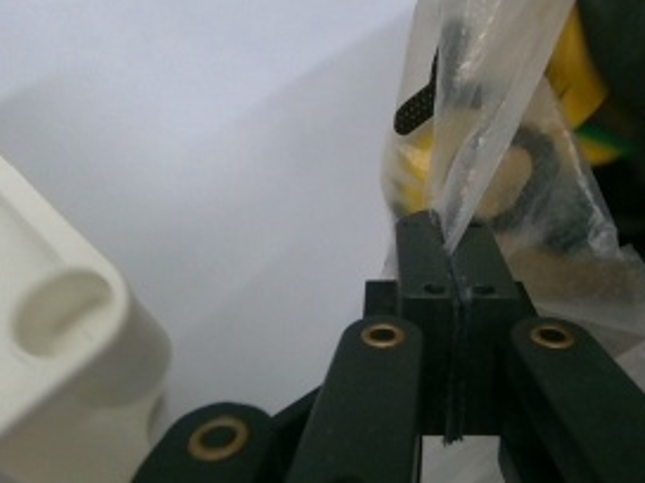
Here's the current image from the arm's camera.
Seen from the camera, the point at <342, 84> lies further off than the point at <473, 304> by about 6 inches.
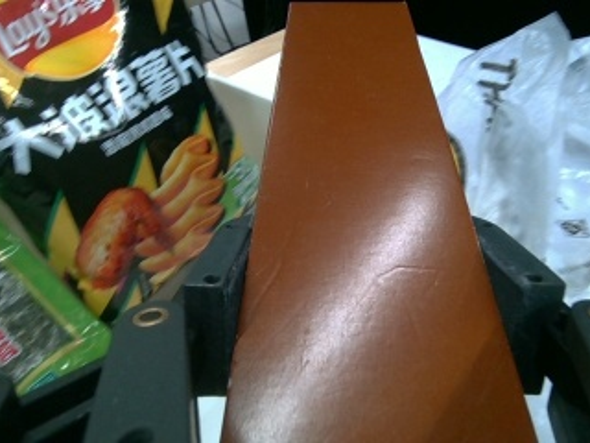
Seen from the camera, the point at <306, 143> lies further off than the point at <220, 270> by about 1 inch.
